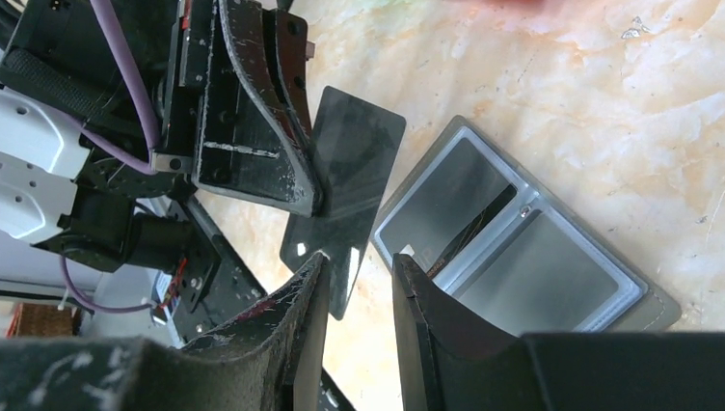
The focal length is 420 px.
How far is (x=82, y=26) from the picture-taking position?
0.235 m

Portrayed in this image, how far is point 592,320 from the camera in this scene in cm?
17.4

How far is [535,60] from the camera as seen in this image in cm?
24.1

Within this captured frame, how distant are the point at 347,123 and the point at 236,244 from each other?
313mm

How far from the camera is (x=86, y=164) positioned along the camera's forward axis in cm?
30.9

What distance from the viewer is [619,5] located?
0.697ft

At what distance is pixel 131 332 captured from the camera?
585mm

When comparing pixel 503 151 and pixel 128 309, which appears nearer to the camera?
pixel 503 151

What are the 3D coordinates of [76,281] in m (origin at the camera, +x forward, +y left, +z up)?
(0.708, 0.481, -0.127)

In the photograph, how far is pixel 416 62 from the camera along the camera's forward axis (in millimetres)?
315

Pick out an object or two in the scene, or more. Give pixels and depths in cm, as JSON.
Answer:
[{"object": "holder", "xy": [533, 259], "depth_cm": 19.9}]

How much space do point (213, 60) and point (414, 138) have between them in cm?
14.3

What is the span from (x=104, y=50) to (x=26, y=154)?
116mm

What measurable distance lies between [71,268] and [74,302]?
105 millimetres

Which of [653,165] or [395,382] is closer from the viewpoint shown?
[653,165]

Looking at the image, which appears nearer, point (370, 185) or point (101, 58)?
point (370, 185)

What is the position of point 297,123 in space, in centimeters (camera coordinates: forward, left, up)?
(19.9, 3.1, 3.9)

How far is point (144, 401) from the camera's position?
0.110ft
